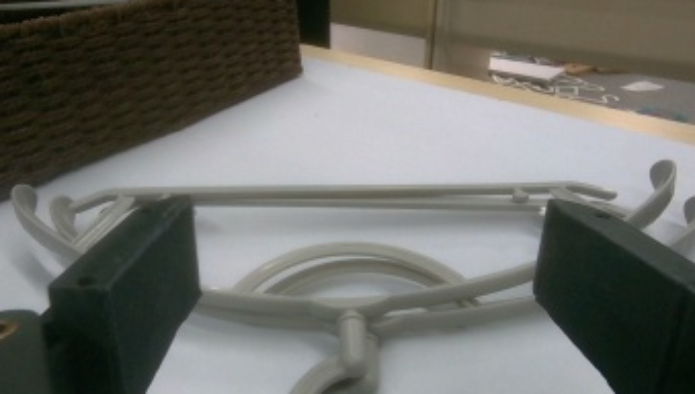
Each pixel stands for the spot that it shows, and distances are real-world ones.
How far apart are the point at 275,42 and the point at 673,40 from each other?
144.0cm

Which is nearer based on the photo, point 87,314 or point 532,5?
point 87,314

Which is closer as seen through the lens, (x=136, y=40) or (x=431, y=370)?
(x=431, y=370)

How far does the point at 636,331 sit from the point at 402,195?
0.235 m

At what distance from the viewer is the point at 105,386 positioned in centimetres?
6.6

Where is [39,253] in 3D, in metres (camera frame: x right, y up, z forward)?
(-0.207, -0.038, 0.288)

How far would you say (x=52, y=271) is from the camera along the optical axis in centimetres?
27.4

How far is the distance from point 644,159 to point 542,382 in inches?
9.75

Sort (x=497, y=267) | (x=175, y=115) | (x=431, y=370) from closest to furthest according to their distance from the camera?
(x=431, y=370)
(x=497, y=267)
(x=175, y=115)

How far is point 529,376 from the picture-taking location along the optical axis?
0.692 feet

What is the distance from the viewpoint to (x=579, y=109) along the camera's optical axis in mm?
492

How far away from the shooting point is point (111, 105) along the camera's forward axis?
375mm

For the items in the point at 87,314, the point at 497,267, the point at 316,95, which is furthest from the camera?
the point at 316,95

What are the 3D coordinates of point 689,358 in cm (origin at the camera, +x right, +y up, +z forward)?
(5.2, -2.4, 7.0)

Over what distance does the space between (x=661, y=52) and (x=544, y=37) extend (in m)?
0.350

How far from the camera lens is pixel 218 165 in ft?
1.234

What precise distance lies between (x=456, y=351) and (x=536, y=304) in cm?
5.3

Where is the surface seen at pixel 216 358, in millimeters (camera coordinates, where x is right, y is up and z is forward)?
(-66, -80, 221)

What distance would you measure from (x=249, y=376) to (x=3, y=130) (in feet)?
0.910

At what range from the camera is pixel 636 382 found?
7.7cm

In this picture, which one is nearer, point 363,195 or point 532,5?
point 363,195

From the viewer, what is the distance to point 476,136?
0.407 m

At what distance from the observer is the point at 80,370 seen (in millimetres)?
65
